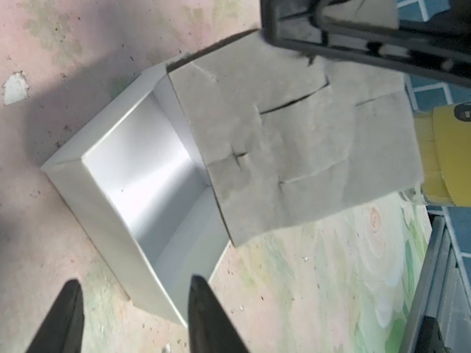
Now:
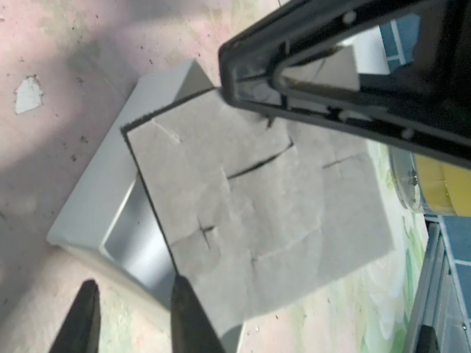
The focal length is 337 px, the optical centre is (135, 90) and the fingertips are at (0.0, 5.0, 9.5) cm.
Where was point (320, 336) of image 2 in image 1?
[309, 319]
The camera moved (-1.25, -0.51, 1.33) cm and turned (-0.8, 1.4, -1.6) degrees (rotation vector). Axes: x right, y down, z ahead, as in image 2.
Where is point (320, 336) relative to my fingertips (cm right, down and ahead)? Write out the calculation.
Match in image 1: (309, 319)
Lens distortion: small
Without the rotation = (309, 319) rotated by (0.8, -1.4, 1.6) degrees = (291, 314)
Parallax in x = 291 − 320 = -29 px
Pixels from centre = 291 − 135 = 156 px
Depth = (focal length × move right − pixels from centre × move ahead) / parallax = (337 × (-1.25) − 156 × 1.33) / (-29) = (-421.25 − 207.48) / (-29) = -628.73 / (-29) = 21.7 cm
Right of the camera ≈ 12.0 cm
Down from the camera ≈ 14.8 cm
Offset = (right, down, depth) − fingertips = (12.0, 14.8, 21.7) − (0.0, 5.0, 9.5) = (12.0, 9.8, 12.2) cm
Would the fingertips close on that exact spot? no
